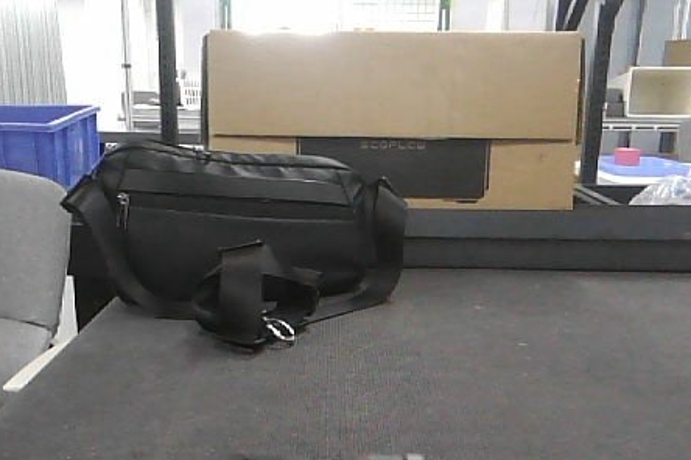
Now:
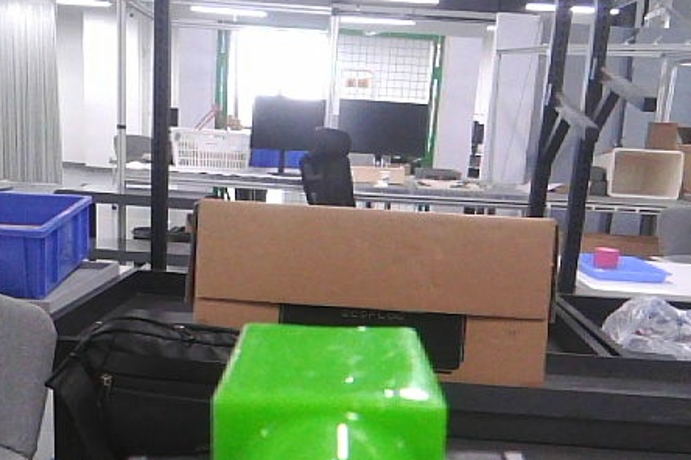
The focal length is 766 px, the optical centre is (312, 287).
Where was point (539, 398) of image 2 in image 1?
[568, 220]
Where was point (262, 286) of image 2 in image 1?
[277, 119]
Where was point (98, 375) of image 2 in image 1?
[115, 195]
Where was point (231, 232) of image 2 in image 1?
[242, 59]
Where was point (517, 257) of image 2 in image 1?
[542, 73]
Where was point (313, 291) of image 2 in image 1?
[331, 121]
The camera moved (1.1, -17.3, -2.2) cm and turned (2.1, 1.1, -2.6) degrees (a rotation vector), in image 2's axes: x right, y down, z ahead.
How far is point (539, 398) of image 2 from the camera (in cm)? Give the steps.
Same point in image 1: (568, 220)
Lens distortion: small
Without the rotation = (568, 220) rotated by (-2.1, -1.1, 2.6) degrees = (553, 260)
Shift in y = 260 - 398 = -138 px
Pixels from centre = 260 - 287 = -27 px
Depth = (focal length * move down - pixels from centre * move ahead) / shift = (766 * (-17.3) - (-27) * (-2.2)) / (-138) = (-13251.8 - 59.4) / (-138) = -13311.2 / (-138) = 96.5 cm
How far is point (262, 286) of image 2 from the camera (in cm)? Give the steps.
Same point in image 1: (277, 119)
Lens distortion: small
Without the rotation = (277, 119) rotated by (-2.1, -1.1, 2.6) degrees = (270, 146)
Shift in y = 146 - 286 = -140 px
Pixels from centre = 146 - 287 = -141 px
Depth = (focal length * move down - pixels from centre * move ahead) / shift = (766 * (-17.3) - (-141) * (-2.2)) / (-140) = (-13251.8 - 310.2) / (-140) = -13562 / (-140) = 96.9 cm
